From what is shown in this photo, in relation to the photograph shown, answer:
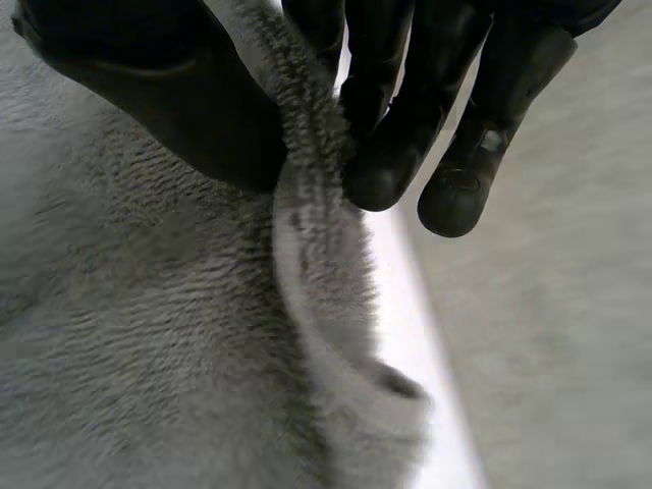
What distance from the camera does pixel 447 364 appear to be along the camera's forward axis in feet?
2.08

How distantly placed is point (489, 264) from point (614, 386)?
0.21 metres

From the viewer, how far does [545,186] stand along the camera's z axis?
21.34 inches

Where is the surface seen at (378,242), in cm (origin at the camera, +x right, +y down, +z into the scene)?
(8.2, 0.3, 58.7)

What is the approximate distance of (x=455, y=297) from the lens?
0.62m

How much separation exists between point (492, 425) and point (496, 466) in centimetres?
6.2

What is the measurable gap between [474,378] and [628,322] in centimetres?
21.8

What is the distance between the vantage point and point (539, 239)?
0.55 m

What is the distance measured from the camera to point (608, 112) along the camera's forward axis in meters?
0.50

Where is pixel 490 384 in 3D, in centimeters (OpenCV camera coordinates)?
(25.2, 21.5, 59.9)

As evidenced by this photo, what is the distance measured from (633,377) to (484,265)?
8.78 inches

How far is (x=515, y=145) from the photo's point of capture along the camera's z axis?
0.56 meters

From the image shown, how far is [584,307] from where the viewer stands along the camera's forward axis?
0.52 m

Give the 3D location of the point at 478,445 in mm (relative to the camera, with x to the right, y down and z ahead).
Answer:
(240, 315, 612)

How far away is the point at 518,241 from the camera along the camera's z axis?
1.858 ft

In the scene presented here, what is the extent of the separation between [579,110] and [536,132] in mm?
54

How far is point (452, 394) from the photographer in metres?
0.62

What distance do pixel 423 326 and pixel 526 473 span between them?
253mm
